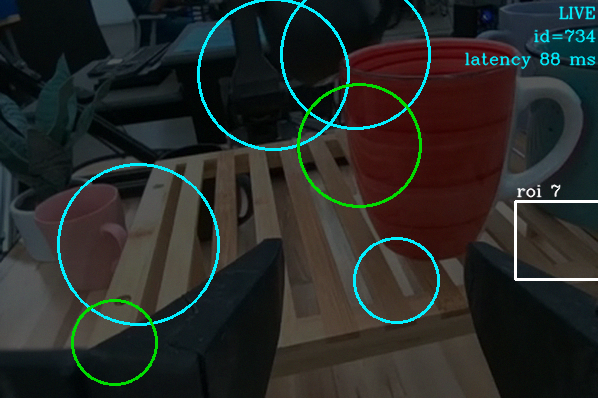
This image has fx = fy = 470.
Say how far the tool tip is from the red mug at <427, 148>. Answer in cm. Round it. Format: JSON {"result_cm": 12}
